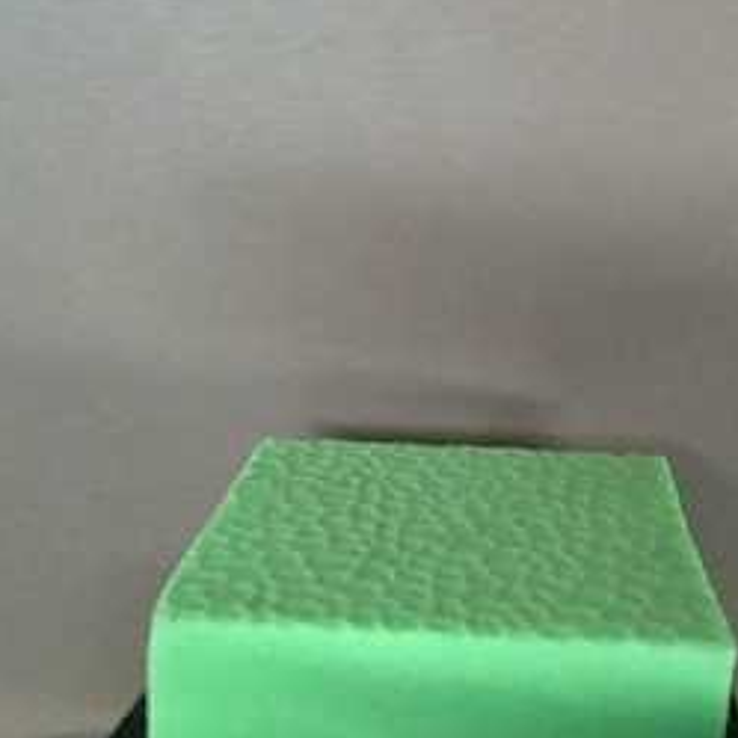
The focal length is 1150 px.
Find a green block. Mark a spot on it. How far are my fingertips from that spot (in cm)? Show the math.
Where the fingertips would meet: at (449, 713), depth: about 16.4 cm
Green block: at (443, 668), depth: about 11.3 cm
Ahead = object depth - fingertip depth = 11.3 - 16.4 = -5.1 cm
Right of the fingertips: about 0.3 cm
Down from the fingertips: about -2.4 cm
Straight-line distance = sqrt(ahead^2 + right^2 + down^2) = sqrt((-5.1)^2 + 0.3^2 + (-2.4)^2) = 5.6 cm
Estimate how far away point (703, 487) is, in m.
0.20
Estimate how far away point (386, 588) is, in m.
0.12
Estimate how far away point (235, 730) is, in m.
0.11
